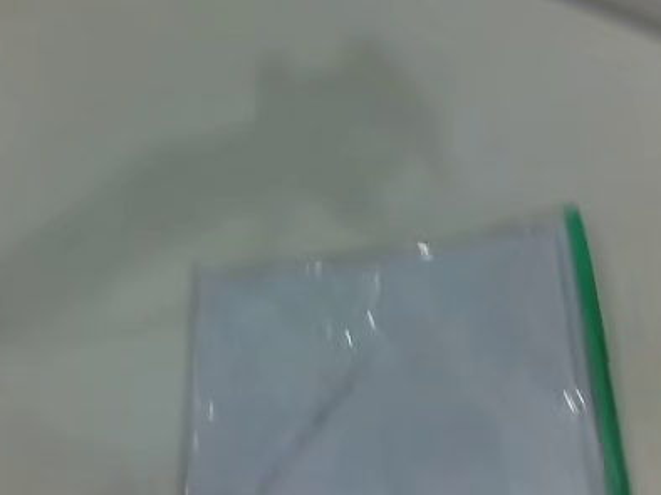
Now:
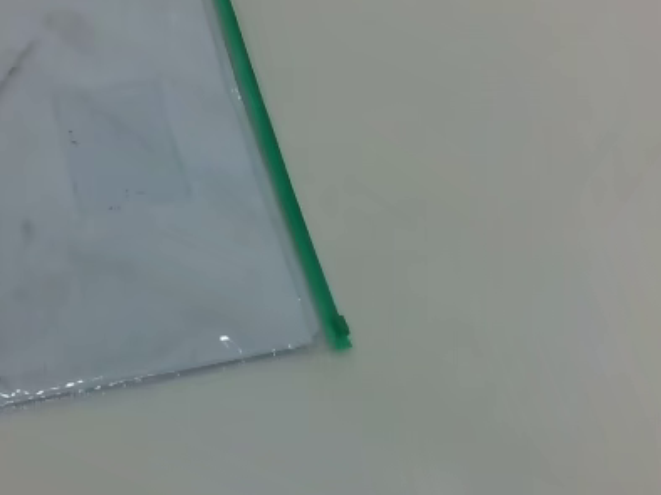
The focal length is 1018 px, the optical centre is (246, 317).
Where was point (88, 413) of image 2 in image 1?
out of view
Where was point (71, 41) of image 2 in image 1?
[410, 355]
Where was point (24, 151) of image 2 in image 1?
[341, 492]
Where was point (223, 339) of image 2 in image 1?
out of view
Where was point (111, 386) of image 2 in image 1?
out of view
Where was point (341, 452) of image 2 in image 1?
out of view
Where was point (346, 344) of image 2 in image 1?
out of view
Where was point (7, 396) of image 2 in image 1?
out of view
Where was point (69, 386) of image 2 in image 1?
out of view
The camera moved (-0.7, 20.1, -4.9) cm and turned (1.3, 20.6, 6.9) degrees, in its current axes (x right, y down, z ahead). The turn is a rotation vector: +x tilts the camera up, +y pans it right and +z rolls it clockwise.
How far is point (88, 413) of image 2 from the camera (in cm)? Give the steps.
Same point in image 1: out of view, so can't triangulate
Depth by eye: about 49.3 cm
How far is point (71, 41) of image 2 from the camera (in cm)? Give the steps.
Same point in image 1: (410, 355)
Lens distortion: small
With the camera's turn undone = (410, 355) rotated by (-1.3, -20.6, -6.9) degrees = (46, 381)
Parallax in y = 381 - 41 = 340 px
Pixels from centre = 381 - 317 = 64 px
Depth = (focal length * move down - pixels from centre * move ahead) / parallax = (1018 * 20.1 - 64 * (-4.9)) / 340 = (20461.8 - (-313.6)) / 340 = 20775.4 / 340 = 61.1 cm
